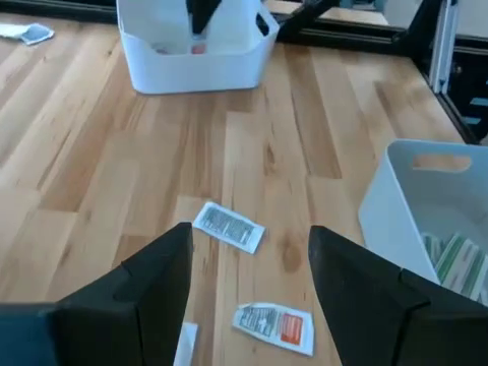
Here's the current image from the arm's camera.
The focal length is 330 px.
Which of the two, the white packet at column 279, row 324 or the barcode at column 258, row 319, is physically smaller?
Options: the barcode | the white packet
the barcode
the move from the barcode at column 258, row 319 to the white packet at column 279, row 324 in camera left/right, up/down, forward/back?
right 16 millimeters; down 4 millimeters; back 1 millimeter
